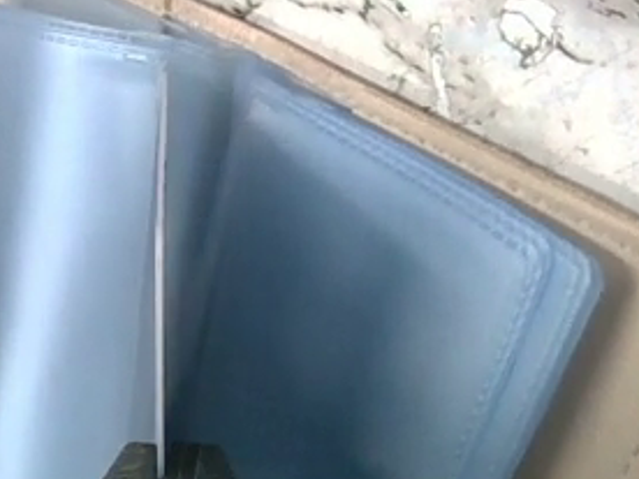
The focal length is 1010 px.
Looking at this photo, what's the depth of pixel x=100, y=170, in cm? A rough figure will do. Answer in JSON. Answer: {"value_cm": 16}
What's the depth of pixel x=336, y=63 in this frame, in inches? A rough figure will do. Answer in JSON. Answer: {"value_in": 6}
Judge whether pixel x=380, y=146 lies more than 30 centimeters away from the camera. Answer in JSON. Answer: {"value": false}
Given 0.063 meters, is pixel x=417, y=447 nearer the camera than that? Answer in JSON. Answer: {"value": false}
